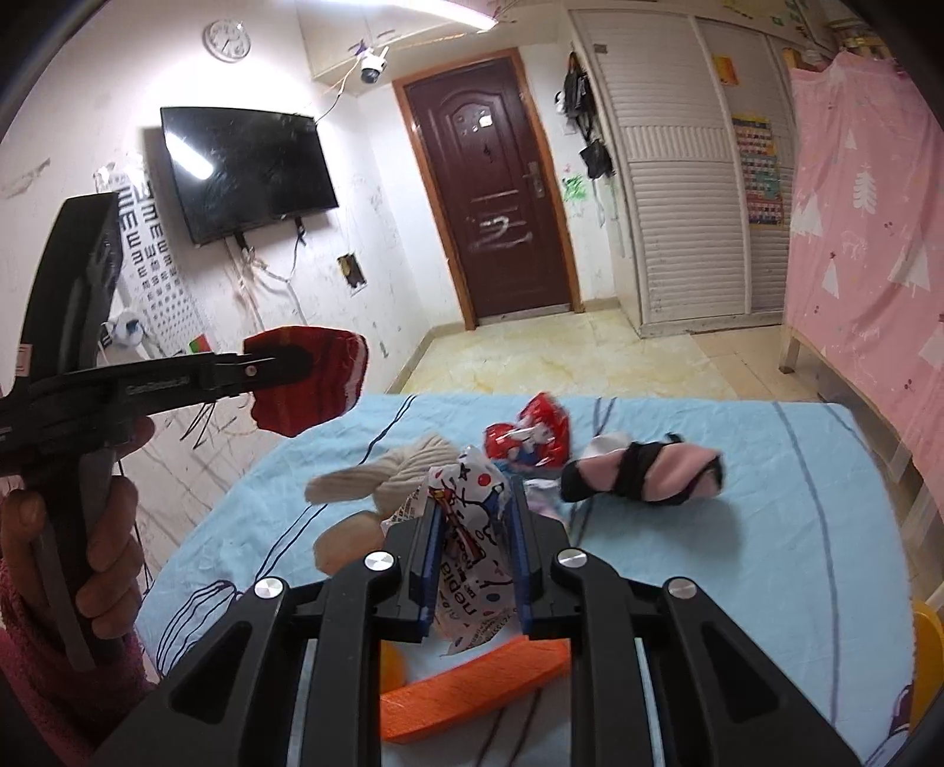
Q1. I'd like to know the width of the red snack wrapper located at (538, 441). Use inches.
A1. 2.4 in wide.

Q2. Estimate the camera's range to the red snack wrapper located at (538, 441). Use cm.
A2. Around 24.8 cm.

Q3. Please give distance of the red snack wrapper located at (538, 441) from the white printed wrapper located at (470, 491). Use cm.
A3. I'd say 14.7 cm.

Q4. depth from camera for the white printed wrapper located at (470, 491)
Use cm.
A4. I'd say 10.9 cm.

